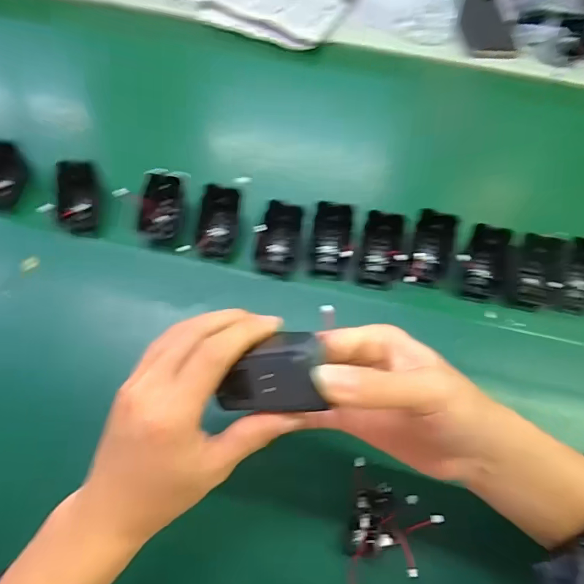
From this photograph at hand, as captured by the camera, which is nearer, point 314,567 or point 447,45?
point 314,567

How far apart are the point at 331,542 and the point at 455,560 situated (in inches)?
3.91

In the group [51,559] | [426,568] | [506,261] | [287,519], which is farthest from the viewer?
[506,261]

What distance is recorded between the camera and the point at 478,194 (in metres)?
1.225

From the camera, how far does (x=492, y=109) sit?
42.61 inches

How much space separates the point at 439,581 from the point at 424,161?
124.2 cm

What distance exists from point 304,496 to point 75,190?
0.385m

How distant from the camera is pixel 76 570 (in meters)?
0.216

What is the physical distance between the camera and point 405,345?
0.246m

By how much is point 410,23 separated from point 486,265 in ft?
1.370

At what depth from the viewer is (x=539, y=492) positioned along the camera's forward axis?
0.791 feet

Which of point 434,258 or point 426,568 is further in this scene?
point 434,258

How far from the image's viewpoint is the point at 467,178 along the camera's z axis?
1.230 metres

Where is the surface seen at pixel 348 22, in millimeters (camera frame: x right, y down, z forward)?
(88, -411, 645)

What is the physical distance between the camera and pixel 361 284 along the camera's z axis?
1.467ft

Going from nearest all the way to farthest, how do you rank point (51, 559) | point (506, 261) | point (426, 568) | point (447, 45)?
point (51, 559) → point (426, 568) → point (506, 261) → point (447, 45)

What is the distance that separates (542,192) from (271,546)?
42.82 inches

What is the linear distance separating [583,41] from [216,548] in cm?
79.6

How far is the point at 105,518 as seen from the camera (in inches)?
8.78

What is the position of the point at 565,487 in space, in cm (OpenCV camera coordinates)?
(16.0, 11.4, 24.2)

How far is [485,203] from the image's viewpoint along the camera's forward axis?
121.5 cm

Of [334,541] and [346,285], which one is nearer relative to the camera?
[334,541]

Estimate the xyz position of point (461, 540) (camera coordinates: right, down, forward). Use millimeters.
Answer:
(132, 193, 322)
